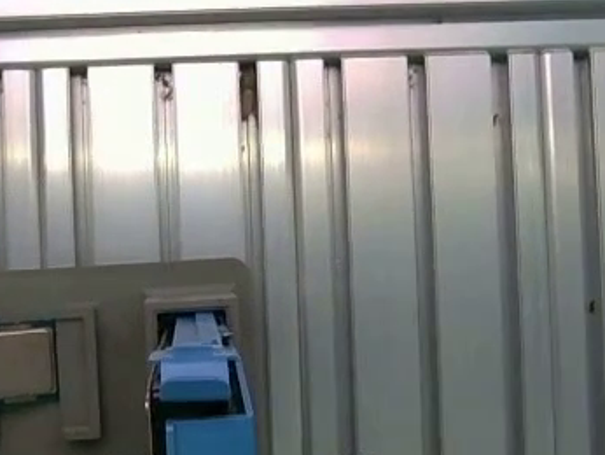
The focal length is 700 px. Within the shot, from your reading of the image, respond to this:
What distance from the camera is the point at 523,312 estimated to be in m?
0.348

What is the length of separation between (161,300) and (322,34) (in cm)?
14.7

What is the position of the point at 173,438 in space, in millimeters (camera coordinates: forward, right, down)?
(161, -30, 50)

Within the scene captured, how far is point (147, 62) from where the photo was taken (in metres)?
0.321

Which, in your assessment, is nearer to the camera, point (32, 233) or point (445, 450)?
point (32, 233)

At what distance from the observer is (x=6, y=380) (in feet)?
0.945

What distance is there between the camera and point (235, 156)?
0.326 m

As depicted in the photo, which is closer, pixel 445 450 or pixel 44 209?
pixel 44 209

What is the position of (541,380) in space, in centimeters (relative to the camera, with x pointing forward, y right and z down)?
(34.8, 11.1, 7.2)

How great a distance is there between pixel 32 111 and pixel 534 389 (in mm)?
271

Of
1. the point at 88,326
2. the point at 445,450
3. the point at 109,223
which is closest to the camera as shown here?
the point at 88,326

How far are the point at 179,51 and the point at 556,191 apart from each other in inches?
7.54

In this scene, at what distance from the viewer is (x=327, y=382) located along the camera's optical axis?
1.088 feet

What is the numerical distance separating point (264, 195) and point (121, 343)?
3.75 inches

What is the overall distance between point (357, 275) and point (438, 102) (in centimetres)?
9.1

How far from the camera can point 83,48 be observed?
314mm

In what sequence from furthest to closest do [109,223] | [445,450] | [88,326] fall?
[445,450]
[109,223]
[88,326]

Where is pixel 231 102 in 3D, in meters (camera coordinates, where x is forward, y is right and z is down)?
(0.326, -0.034, -0.059)

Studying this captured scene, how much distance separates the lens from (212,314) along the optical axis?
278 millimetres

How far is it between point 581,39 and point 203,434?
280 millimetres

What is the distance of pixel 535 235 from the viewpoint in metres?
0.349

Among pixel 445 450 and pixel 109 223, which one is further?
pixel 445 450

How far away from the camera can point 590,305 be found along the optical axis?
355 millimetres
